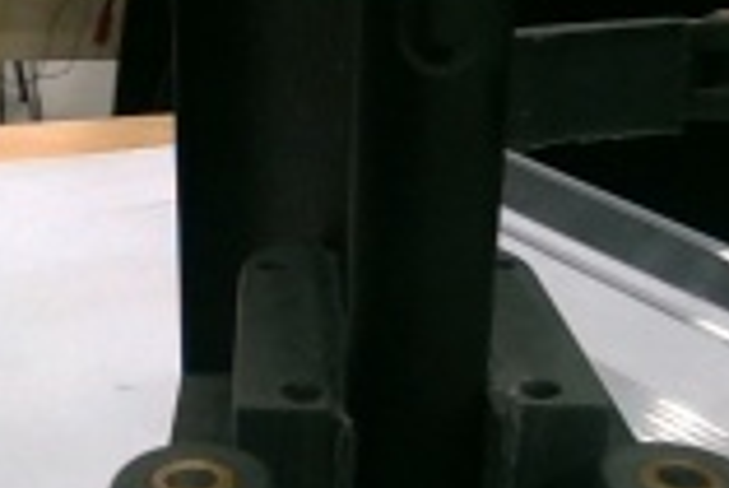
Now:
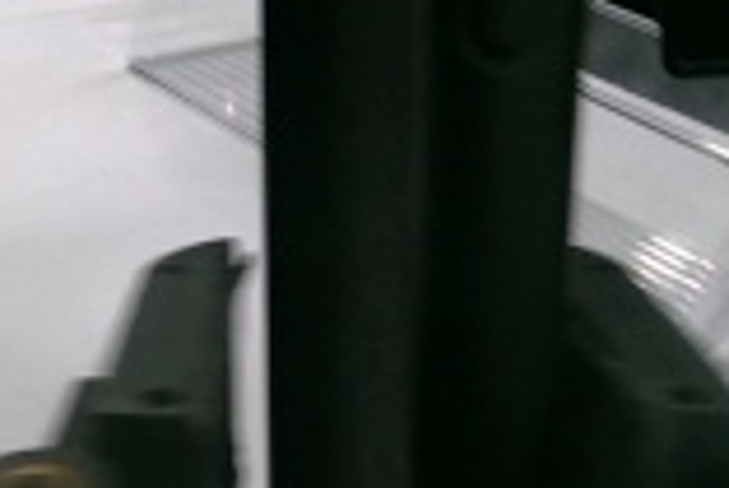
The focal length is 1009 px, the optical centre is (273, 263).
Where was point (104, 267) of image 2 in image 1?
hidden
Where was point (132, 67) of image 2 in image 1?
hidden
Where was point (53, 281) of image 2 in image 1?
hidden
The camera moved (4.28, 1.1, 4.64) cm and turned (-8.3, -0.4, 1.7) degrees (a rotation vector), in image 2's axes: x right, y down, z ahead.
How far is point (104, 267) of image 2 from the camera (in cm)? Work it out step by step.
In image 1: hidden, so can't triangulate
Depth by eye ~ 29.0 cm
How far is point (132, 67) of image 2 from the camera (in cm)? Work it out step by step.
In image 1: hidden, so can't triangulate
Depth by eye ~ 41.5 cm
